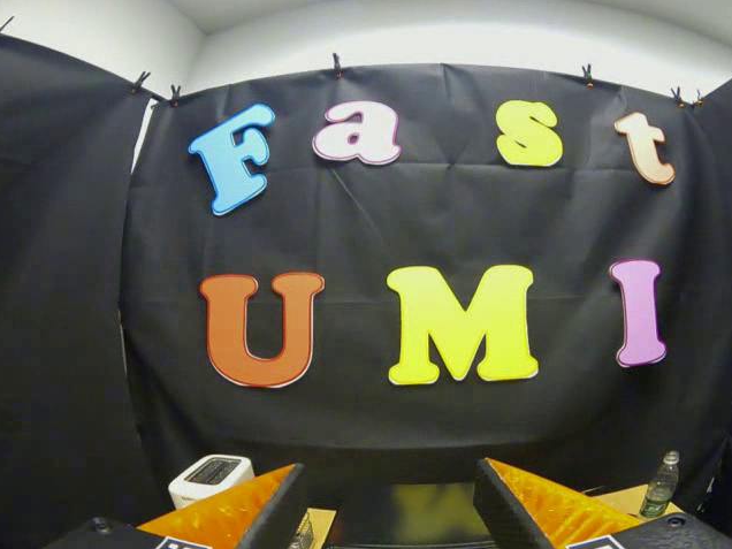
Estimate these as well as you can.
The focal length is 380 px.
The toaster near (210, 478) appears at a camera distance of 21.4 inches.
From the toaster near (210, 478) to the spot at pixel (157, 128) it is 41.7 inches.
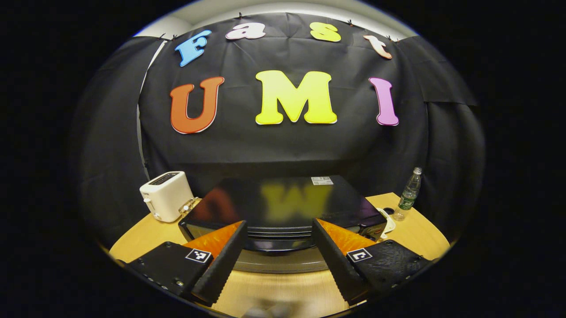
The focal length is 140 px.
The spot at pixel (227, 175) appears at a camera distance of 22.0 inches.
From the spot at pixel (272, 61) to the black oven near (283, 207) it is 25.0 inches.
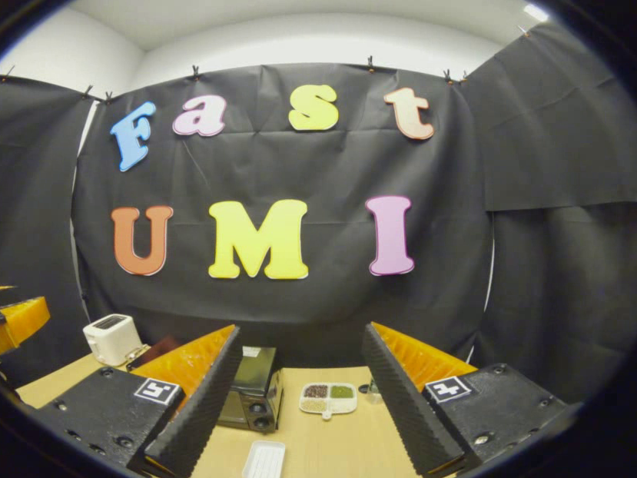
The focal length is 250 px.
The spot at pixel (296, 287) appears at a camera distance of 31.8 inches.
From the spot at pixel (118, 356) to the spot at pixel (306, 377) it is 26.9 inches.
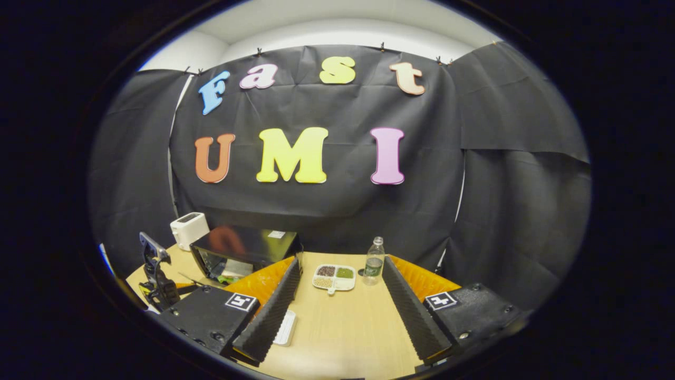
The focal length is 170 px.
The snack dish near (331, 277) appears at a camera distance of 23.2 inches.
From the snack dish near (331, 277) to the spot at pixel (208, 264) it is 18.9 inches.
